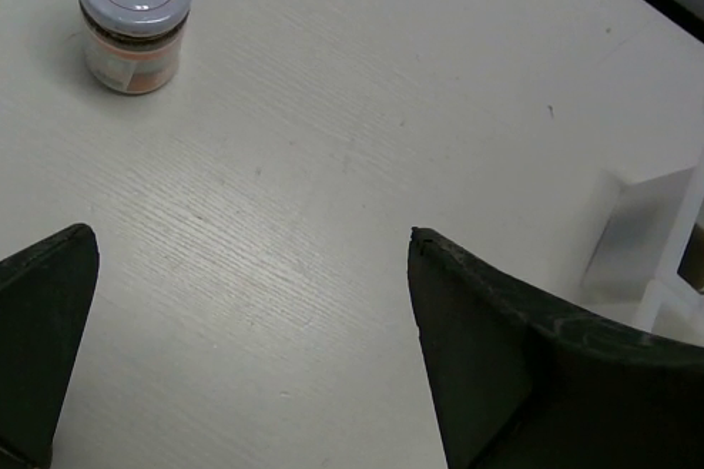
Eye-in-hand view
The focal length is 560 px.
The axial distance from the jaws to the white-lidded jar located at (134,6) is 17 centimetres.
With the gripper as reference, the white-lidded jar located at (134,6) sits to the left.
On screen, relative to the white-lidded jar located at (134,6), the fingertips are lower.
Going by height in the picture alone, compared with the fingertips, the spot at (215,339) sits lower.
